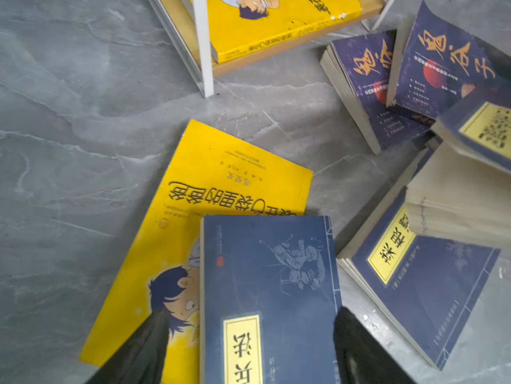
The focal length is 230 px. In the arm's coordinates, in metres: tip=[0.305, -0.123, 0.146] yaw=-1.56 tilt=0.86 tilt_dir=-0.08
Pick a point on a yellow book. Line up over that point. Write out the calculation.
Yellow book: pixel (263, 12)
Going straight down, the gripper lands at: (238, 307)
Offset right in the picture ≈ 0.024 m
Offset up in the picture ≈ 0.294 m
Picture right, in the arm's axes = (cos(yaw), sin(yaw)) = (cos(-1.56), sin(-1.56)) = (0.011, -1.000)
Picture up, in the arm's axes = (-sin(yaw), cos(yaw)) = (1.000, 0.011)
Move = offset right × picture right + offset up × picture up = 0.024 × (0.011, -1.000) + 0.294 × (1.000, 0.011) = (0.294, -0.021) m
Goal = tip + move = (0.305, -0.123) + (0.294, -0.021) = (0.599, -0.144) m
Distance to move = √(0.294² + (-0.021)²) = 0.295 m
Lined up already (within 0.02 m)? 0.295 ≥ 0.02, so no
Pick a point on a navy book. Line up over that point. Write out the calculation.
Navy book: pixel (270, 294)
Going straight down, the gripper lands at: (238, 307)
Offset right in the picture ≈ 0.027 m
Offset up in the picture ≈ 0.008 m
Picture right, in the arm's axes = (cos(yaw), sin(yaw)) = (cos(-1.56), sin(-1.56)) = (0.011, -1.000)
Picture up, in the arm's axes = (-sin(yaw), cos(yaw)) = (1.000, 0.011)
Move = offset right × picture right + offset up × picture up = 0.027 × (0.011, -1.000) + 0.008 × (1.000, 0.011) = (0.008, -0.027) m
Goal = tip + move = (0.305, -0.123) + (0.008, -0.027) = (0.313, -0.150) m
Distance to move = √(0.008² + (-0.027)²) = 0.028 m
Lined up already (within 0.02 m)? 0.028 ≥ 0.02, so no
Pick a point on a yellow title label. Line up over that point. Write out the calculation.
Yellow title label: pixel (242, 341)
Going straight down, the gripper lands at: (238, 307)
Offset right in the picture ≈ 0.004 m
Offset up in the picture ≈ -0.023 m
Picture right, in the arm's axes = (cos(yaw), sin(yaw)) = (cos(-1.56), sin(-1.56)) = (0.011, -1.000)
Picture up, in the arm's axes = (-sin(yaw), cos(yaw)) = (1.000, 0.011)
Move = offset right × picture right + offset up × picture up = 0.004 × (0.011, -1.000) + (-0.023) × (1.000, 0.011) = (-0.023, -0.004) m
Goal = tip + move = (0.305, -0.123) + (-0.023, -0.004) = (0.282, -0.127) m
Distance to move = √((-0.023)² + (-0.004)²) = 0.023 m
Lined up already (within 0.02 m)? 0.023 ≥ 0.02, so no
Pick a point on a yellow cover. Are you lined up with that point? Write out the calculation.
Yellow cover: pixel (223, 177)
Going straight down, the gripper lands at: (238, 307)
Offset right in the picture ≈ -0.016 m
Offset up in the picture ≈ 0.110 m
Picture right, in the arm's axes = (cos(yaw), sin(yaw)) = (cos(-1.56), sin(-1.56)) = (0.011, -1.000)
Picture up, in the arm's axes = (-sin(yaw), cos(yaw)) = (1.000, 0.011)
Move = offset right × picture right + offset up × picture up = -0.016 × (0.011, -1.000) + 0.110 × (1.000, 0.011) = (0.110, 0.017) m
Goal = tip + move = (0.305, -0.123) + (0.110, 0.017) = (0.415, -0.106) m
Distance to move = √(0.110² + 0.017²) = 0.111 m
Lined up (within 0.02 m)? 0.111 ≥ 0.02, so no
